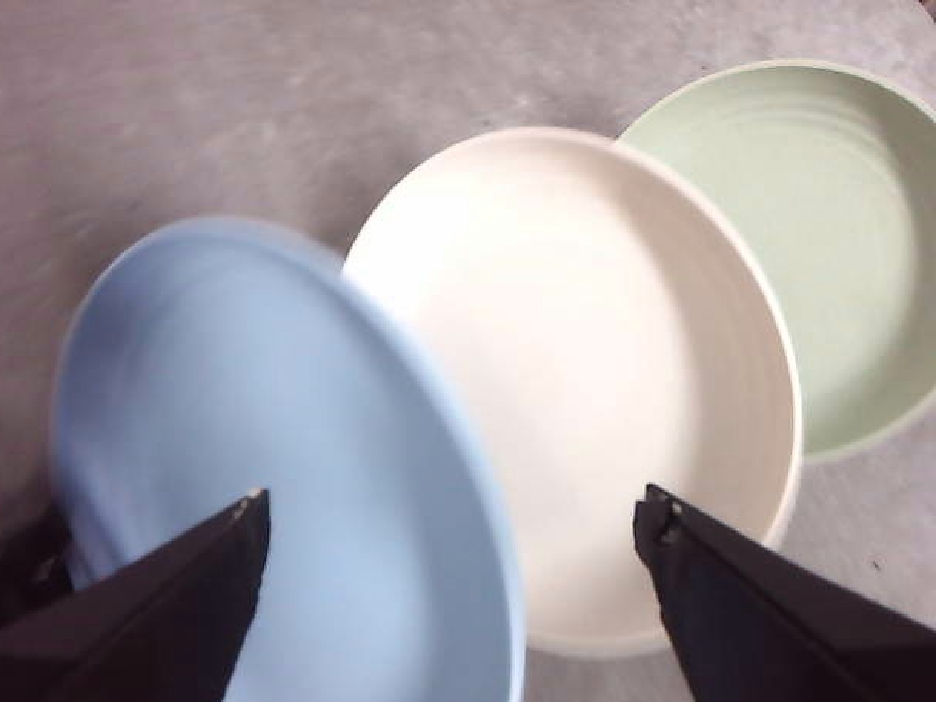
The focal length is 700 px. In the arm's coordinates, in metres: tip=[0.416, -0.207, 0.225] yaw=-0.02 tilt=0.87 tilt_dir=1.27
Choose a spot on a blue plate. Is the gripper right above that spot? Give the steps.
Blue plate: at (262, 463)
Going straight down, the gripper lands at: (355, 595)
Error right in the picture ~ -0.034 m
Error up in the picture ~ 0.042 m
Picture right, in the arm's axes = (cos(yaw), sin(yaw)) = (cos(-0.02), sin(-0.02)) = (1.000, -0.020)
Picture up, in the arm's axes = (-sin(yaw), cos(yaw)) = (0.020, 1.000)
Move = error right * picture right + error up * picture up = -0.034 * (1.000, -0.020) + 0.042 * (0.020, 1.000) = (-0.033, 0.043) m
Target = tip + move = (0.416, -0.207) + (-0.033, 0.043) = (0.383, -0.164) m
Distance to move = sqrt((-0.033)**2 + 0.043**2) = 0.054 m
Lined up (within 0.02 m)? 0.054 >= 0.02, so no
